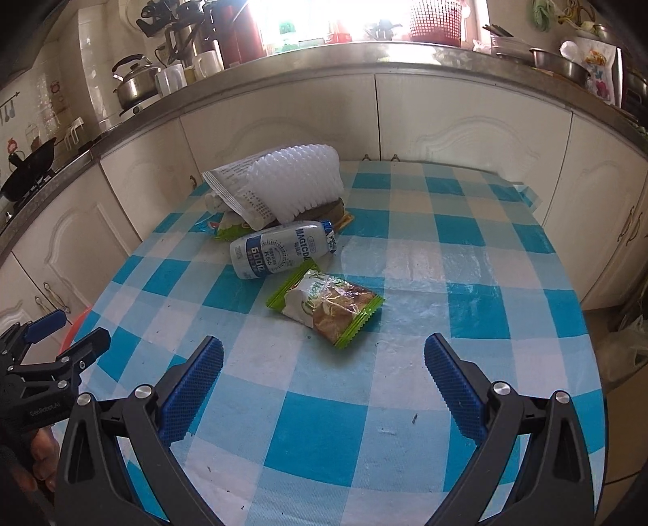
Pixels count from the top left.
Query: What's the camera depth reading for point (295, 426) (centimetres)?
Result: 13.7cm
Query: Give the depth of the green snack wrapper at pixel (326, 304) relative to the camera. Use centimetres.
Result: 18.0cm
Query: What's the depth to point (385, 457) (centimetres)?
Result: 11.4cm
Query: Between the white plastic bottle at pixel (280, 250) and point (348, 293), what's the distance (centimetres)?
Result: 6.9cm
